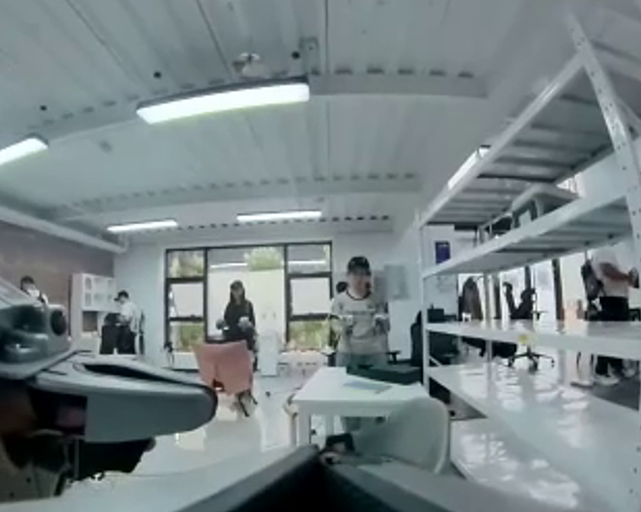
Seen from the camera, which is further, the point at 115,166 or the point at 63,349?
the point at 115,166

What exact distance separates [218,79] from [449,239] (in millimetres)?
4886

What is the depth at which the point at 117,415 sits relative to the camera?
14.0cm

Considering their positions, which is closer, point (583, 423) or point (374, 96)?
point (583, 423)

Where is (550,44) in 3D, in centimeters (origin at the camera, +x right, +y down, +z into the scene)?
(136.2, -129.7, 144.3)

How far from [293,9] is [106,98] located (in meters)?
1.68

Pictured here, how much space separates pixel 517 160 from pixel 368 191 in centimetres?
268.3

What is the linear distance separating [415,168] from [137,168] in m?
3.40

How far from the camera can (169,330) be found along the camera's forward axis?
5.00 metres

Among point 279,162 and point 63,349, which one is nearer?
point 63,349

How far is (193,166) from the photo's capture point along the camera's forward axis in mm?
3550

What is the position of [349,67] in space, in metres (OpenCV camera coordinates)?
(0.214, -1.407, 2.158)

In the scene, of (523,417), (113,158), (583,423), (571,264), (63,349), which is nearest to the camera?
(63,349)

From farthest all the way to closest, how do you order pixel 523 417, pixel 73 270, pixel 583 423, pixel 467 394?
1. pixel 73 270
2. pixel 467 394
3. pixel 523 417
4. pixel 583 423

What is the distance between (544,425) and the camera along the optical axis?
103.8cm

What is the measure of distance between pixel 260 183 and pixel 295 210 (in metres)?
0.67

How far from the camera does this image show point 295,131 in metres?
3.00

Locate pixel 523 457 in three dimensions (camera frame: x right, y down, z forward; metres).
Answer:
(1.290, 1.240, 1.519)

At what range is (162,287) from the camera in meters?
5.02

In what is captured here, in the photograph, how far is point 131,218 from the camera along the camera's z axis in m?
4.57

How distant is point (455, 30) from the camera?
175.8cm

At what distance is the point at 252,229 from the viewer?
5.13 metres

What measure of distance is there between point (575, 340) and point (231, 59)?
2504 mm
